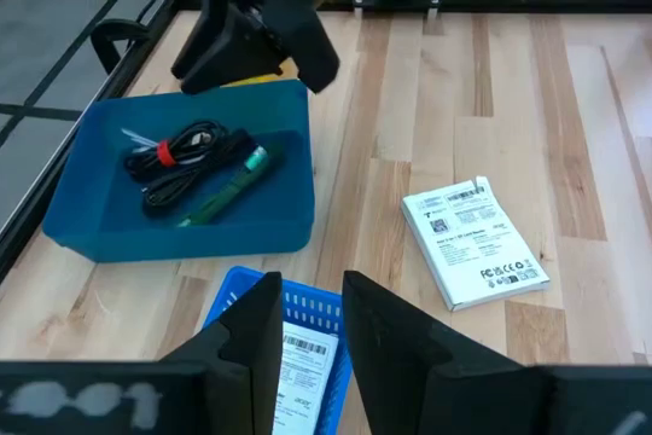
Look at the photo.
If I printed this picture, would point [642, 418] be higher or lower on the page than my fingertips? Lower
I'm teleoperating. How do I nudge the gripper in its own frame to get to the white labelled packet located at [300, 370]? Right by 0.4 cm; down by 14.6 cm; forward by 13.7 cm
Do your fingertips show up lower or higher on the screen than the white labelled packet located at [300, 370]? Higher
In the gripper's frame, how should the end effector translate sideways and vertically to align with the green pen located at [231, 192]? Left by 6.5 cm; down by 6.1 cm
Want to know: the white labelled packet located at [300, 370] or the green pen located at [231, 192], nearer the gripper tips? The white labelled packet
